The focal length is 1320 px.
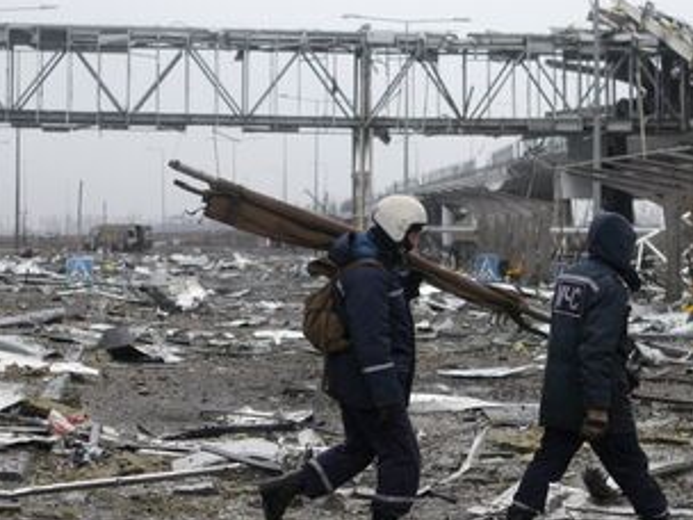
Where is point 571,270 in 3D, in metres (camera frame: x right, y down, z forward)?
(1.04, 0.05, 6.10)

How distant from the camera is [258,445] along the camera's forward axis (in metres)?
9.33

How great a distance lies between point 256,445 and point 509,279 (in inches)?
990

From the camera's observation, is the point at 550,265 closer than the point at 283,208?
No

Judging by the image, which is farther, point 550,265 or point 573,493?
point 550,265

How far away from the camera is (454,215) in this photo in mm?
54961

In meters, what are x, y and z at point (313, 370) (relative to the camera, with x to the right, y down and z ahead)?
(-0.38, 1.27, 15.10)

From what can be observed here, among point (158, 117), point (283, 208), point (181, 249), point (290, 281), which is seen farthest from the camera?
point (181, 249)

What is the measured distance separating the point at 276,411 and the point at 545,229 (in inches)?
915

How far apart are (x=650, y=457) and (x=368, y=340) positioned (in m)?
4.13

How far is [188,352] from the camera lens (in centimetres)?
1689

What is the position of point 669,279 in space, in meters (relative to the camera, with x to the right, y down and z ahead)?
(6.33, 0.38, 25.79)

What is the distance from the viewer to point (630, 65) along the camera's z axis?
49666 millimetres

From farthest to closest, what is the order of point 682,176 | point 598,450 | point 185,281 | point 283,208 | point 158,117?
point 158,117
point 185,281
point 682,176
point 283,208
point 598,450

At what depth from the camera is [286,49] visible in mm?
52583

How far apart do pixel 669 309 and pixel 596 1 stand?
13.2 metres

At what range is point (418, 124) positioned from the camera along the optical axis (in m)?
52.5

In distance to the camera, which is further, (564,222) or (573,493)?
(564,222)

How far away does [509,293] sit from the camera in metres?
8.32

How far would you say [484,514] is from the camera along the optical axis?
738 cm

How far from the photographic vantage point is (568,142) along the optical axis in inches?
2088

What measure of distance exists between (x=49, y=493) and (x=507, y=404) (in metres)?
5.36

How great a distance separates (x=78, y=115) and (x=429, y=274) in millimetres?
46079
